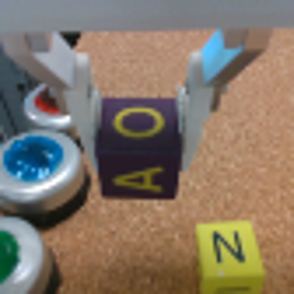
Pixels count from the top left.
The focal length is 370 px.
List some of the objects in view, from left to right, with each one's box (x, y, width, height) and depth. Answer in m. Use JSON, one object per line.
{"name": "blue button", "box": [4, 136, 59, 46], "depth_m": 0.262}
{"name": "red button", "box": [35, 91, 25, 25], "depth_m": 0.322}
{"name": "yellow letter cube", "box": [196, 220, 70, 74], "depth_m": 0.212}

